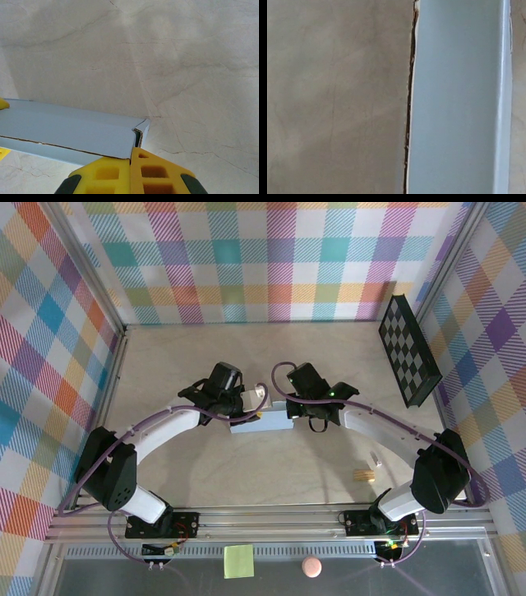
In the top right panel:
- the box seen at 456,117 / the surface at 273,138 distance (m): 0.240
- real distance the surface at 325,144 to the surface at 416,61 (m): 0.193
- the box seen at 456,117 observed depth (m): 0.080
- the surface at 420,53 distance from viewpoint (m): 0.085
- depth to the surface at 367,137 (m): 0.248
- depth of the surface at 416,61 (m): 0.085
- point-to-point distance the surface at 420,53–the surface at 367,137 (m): 0.171
